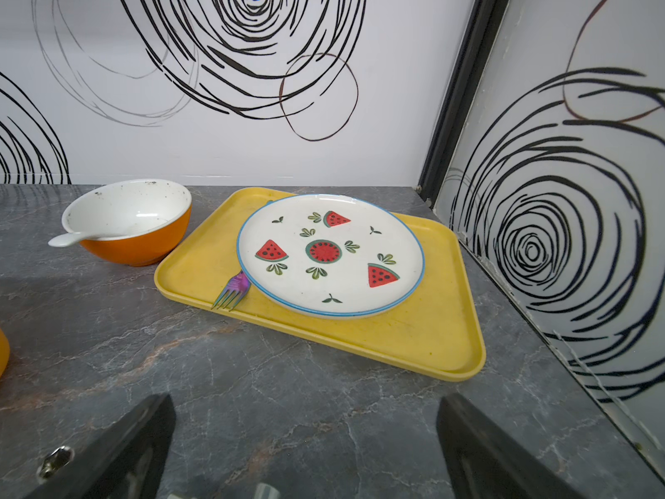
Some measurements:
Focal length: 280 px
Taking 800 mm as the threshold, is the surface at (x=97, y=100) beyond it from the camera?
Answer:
No.
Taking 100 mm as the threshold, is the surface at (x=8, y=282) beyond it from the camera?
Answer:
Yes.
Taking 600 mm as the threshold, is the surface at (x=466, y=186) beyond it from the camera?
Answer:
No.
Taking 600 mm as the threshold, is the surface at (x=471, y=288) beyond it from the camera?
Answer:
No.
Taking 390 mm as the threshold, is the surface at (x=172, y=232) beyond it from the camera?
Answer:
No.
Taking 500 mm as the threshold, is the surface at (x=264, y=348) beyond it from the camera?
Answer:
No.
